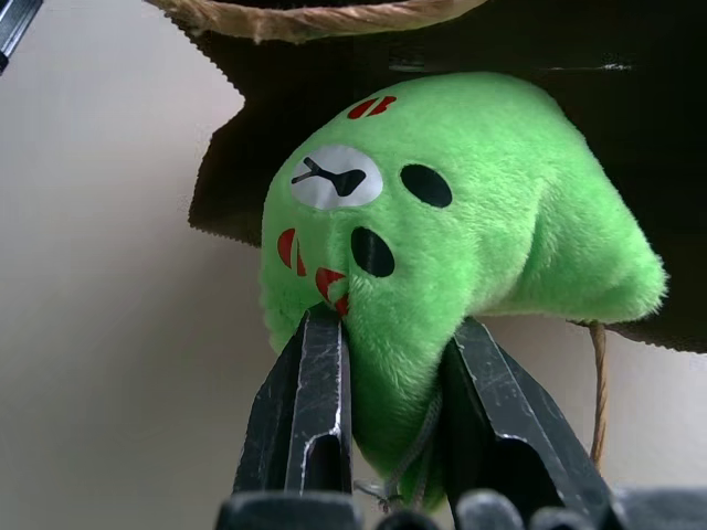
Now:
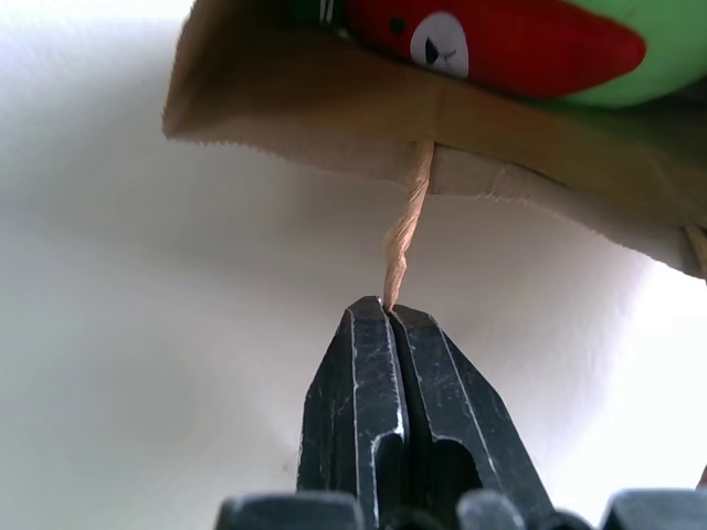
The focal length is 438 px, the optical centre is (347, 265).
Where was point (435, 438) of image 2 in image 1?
on the gripper
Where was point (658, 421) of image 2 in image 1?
[649, 413]
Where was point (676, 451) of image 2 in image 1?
[667, 436]
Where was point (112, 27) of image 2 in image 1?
[186, 179]
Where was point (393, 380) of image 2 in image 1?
on the gripper
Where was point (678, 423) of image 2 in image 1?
[667, 413]
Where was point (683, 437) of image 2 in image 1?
[672, 424]
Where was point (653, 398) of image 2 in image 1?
[643, 394]
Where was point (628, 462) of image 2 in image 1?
[624, 450]
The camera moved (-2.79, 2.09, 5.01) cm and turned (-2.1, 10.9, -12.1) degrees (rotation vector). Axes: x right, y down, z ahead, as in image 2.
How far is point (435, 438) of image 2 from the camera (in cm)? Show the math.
Same point in image 1: it moves with the camera, so can't triangulate
Depth ≈ 5.8 cm
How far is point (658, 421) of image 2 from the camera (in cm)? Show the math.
Same point in image 1: (649, 413)
Lens distortion: small
With the camera's turn undone = (649, 413) rotated by (2.1, -10.9, 12.1) degrees = (506, 428)
Disparity in x = 506 − 658 = -152 px
Pixels from centre = 506 − 347 = 159 px
Depth = (focal length × move right − pixels from centre × move ahead) / disparity = (438 × (-2.79) − 159 × 5.01) / (-152) = (-1222.02 − 796.59) / (-152) = -2018.61 / (-152) = 13.3 cm
